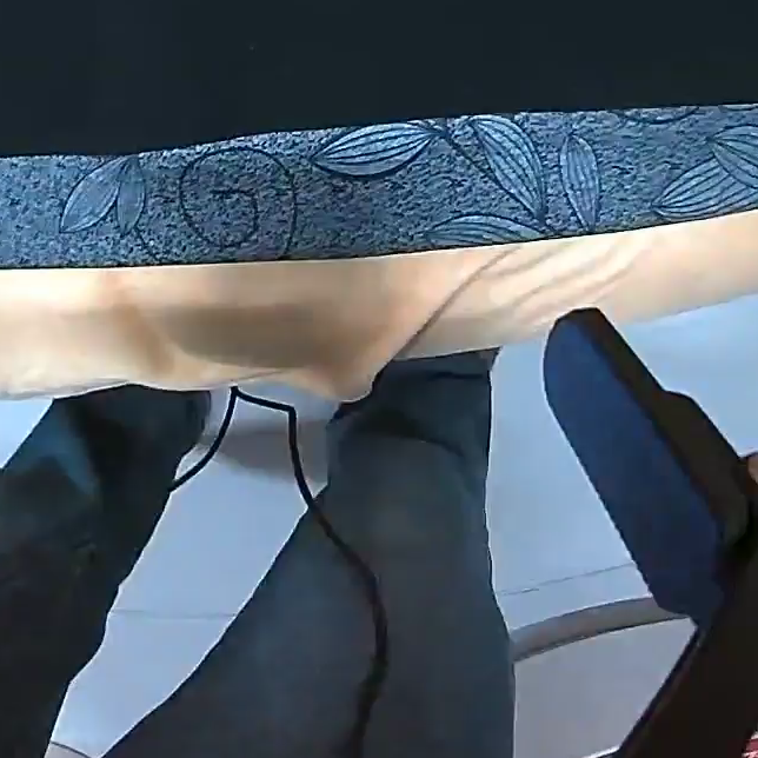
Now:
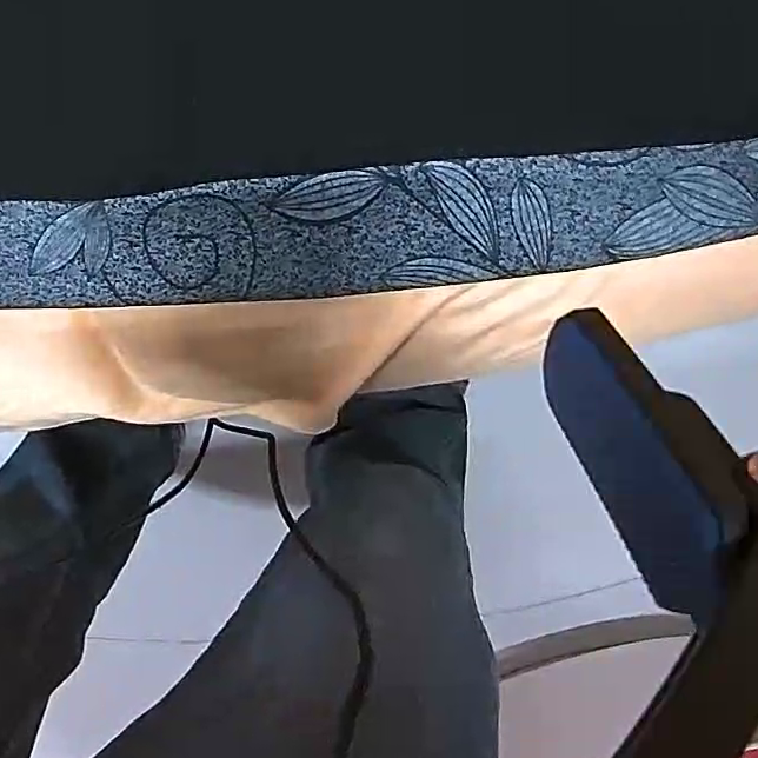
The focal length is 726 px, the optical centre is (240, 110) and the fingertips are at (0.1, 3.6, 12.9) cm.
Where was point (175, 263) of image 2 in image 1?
[212, 220]
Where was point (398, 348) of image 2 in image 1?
[439, 311]
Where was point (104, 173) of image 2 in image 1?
[134, 132]
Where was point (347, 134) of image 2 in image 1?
[392, 87]
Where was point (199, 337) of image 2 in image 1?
[234, 298]
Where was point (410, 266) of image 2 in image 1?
[456, 224]
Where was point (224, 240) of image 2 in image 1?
[263, 196]
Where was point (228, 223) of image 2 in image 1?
[268, 178]
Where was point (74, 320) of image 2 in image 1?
[104, 281]
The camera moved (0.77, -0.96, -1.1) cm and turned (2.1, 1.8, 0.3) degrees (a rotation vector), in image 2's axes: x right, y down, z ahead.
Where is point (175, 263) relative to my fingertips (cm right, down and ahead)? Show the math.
Same point in image 1: (212, 220)
Lens distortion: small
Corrected for the turn = (212, 220) rotated by (-2.1, -1.8, -0.3) degrees = (190, 248)
Parallax in x = 190 − 175 = 15 px
Pixels from centre = 190 − 240 = -50 px
Depth = (focal length × move right − pixels from centre × move ahead) ÷ parallax = (726 × 0.77 − (-50) × (-1.1)) ÷ 15 = (559.02 − 55) ÷ 15 = 504.02 ÷ 15 = 33.6 cm
Right of the camera = (x − centre x) × depth ÷ focal length = (175 − 240) × 33.6 ÷ 726 = -3.0 cm
Down from the camera = (y − centre y) × depth ÷ focal length = (263 − 110) × 33.6 ÷ 726 = 7.1 cm
From the fingertips = (right, down, depth) − fingertips = (-3.0, 7.1, 33.6) − (0.1, 3.6, 12.9) = (-3.1, 3.5, 20.7) cm
Would the fingertips close on that exact spot? no
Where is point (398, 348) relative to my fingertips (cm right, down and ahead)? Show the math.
Same point in image 1: (439, 311)
Lens distortion: too large to triangulate
Depth ≈ 34.0 cm
Right of the camera ≈ 7.8 cm
Down from the camera ≈ 11.8 cm
From the fingertips = (right, down, depth) − fingertips = (7.8, 11.8, 34.0) − (0.1, 3.6, 12.9) = (7.7, 8.2, 21.1) cm
Would the fingertips close on that exact spot? no
